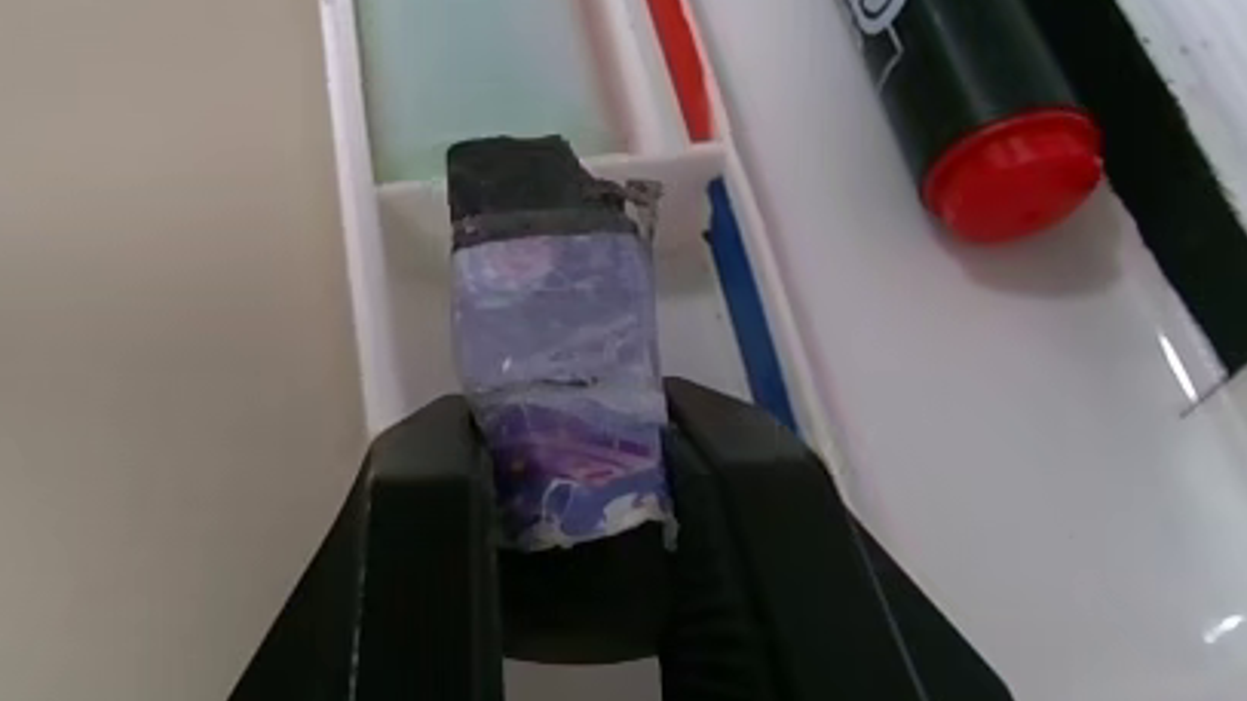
the small grey-purple nub how wide
Report lengths in centimetres. 1.5
What is the distance between the camera and the small grey-purple nub, in centimetres? 9.2
